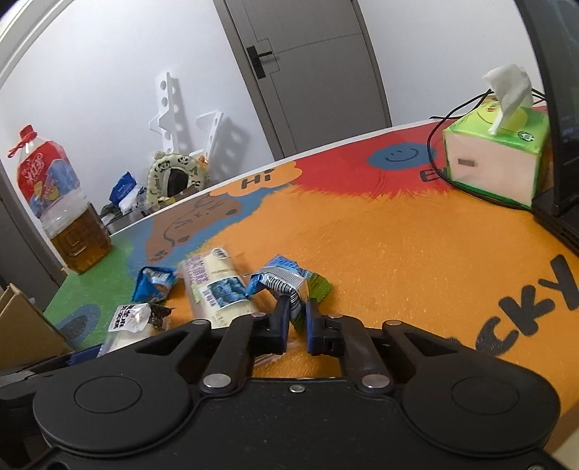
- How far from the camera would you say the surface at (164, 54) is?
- 1.31 metres.
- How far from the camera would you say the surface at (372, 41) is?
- 1.35 metres.
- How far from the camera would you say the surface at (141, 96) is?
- 1.44 metres.
